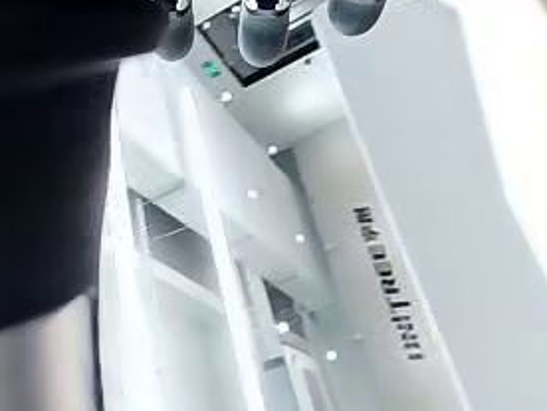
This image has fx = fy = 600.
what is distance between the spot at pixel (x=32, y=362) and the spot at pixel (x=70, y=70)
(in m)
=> 0.035
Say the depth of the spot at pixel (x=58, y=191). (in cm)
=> 6.5
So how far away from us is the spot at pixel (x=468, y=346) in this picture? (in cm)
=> 113.4
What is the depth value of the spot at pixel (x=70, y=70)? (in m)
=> 0.059
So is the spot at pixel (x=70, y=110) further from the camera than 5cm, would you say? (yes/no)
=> yes
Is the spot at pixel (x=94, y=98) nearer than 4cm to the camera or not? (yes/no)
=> no
